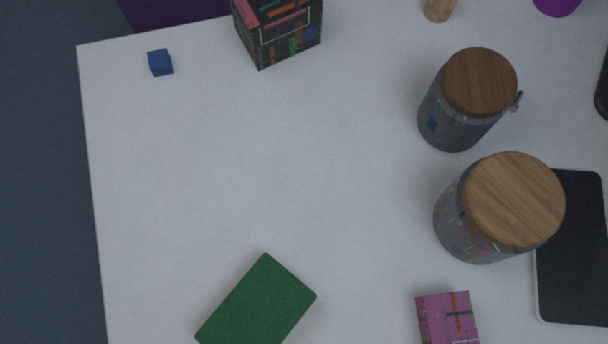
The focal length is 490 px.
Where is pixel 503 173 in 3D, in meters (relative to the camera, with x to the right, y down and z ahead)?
(0.161, 0.001, 0.396)

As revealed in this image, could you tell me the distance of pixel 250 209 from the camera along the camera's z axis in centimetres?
49.1

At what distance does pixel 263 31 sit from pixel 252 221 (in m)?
0.19

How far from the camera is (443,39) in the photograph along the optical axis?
1.806 ft

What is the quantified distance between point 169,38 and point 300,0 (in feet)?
0.54

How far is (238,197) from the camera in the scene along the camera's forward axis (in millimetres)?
495

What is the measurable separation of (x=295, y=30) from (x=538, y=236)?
0.30m

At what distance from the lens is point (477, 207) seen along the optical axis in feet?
1.27

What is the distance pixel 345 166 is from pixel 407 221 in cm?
8.4

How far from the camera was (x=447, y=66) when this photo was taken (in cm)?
42.9

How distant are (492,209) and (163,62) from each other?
1.166 feet

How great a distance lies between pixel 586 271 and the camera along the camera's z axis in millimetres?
465

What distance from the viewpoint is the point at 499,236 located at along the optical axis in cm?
38.0

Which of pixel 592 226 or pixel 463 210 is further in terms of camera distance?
pixel 592 226

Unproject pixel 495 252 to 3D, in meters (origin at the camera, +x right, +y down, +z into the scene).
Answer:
(0.157, 0.066, 0.401)

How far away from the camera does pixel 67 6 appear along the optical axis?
4.528ft

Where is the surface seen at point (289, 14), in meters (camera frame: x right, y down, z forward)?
(-0.014, -0.151, 0.471)

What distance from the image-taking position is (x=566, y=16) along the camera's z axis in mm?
558

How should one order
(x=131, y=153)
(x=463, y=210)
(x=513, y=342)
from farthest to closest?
(x=131, y=153), (x=513, y=342), (x=463, y=210)

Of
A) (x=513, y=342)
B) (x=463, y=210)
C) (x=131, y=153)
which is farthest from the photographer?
(x=131, y=153)

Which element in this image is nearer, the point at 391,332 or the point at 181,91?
the point at 391,332

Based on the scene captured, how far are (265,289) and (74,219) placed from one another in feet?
3.04
